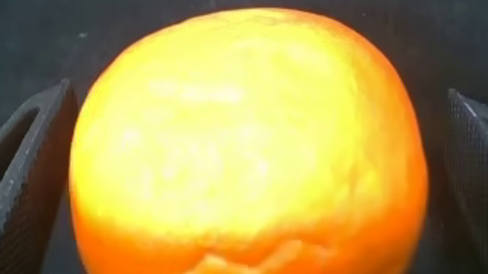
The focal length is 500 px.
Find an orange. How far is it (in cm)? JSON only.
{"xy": [248, 167], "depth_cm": 7.2}
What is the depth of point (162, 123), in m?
0.079
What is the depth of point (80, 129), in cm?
9.0
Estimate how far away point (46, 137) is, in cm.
10.4
